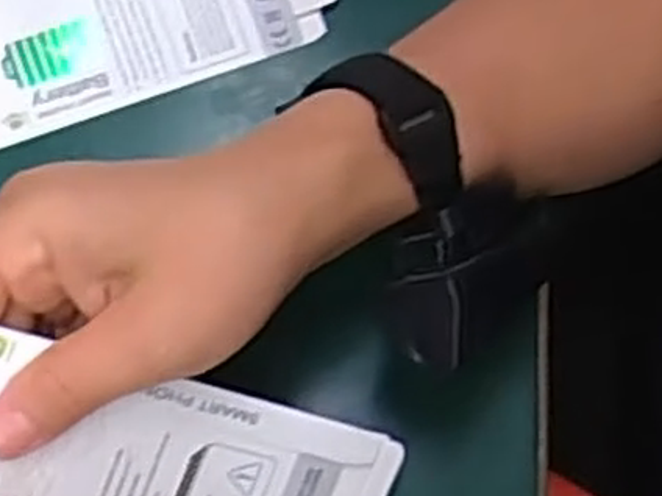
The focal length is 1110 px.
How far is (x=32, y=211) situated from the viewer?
28.7 centimetres

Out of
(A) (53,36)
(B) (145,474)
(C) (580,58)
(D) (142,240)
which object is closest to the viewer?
(D) (142,240)

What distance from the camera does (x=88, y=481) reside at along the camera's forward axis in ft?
1.06

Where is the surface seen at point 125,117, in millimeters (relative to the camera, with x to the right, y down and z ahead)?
(-82, -52, 435)

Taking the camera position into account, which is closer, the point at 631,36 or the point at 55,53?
the point at 631,36

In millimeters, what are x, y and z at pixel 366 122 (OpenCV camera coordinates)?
(10, -38, 332)

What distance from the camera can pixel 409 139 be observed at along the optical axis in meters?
0.34

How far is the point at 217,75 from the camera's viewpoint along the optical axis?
443mm

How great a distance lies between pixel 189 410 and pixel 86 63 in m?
0.17

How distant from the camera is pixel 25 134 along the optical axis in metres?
0.43

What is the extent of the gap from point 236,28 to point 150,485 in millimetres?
196

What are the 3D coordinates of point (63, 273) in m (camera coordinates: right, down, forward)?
(-0.071, 0.007, 0.292)

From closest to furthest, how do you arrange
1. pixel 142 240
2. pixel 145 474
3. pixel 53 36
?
pixel 142 240 < pixel 145 474 < pixel 53 36

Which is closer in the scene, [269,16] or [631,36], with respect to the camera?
[631,36]

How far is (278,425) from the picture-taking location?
1.132ft

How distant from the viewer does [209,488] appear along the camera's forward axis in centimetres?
34.1

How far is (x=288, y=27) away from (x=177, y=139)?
65 mm

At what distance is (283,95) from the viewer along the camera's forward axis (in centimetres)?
44.2

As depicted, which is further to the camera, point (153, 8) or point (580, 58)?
point (153, 8)

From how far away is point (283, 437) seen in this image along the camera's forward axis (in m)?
0.35

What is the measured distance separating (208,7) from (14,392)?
8.03 inches

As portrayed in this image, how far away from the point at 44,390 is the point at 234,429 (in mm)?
67

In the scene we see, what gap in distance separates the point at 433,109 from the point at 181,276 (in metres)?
0.10
